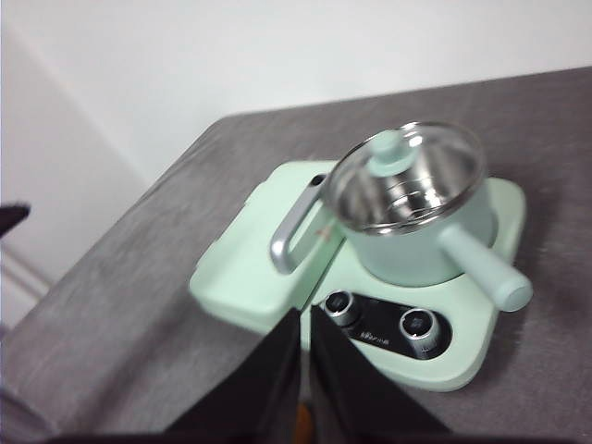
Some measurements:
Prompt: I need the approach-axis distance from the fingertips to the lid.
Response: 288mm

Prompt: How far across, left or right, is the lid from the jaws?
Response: Right: 99mm

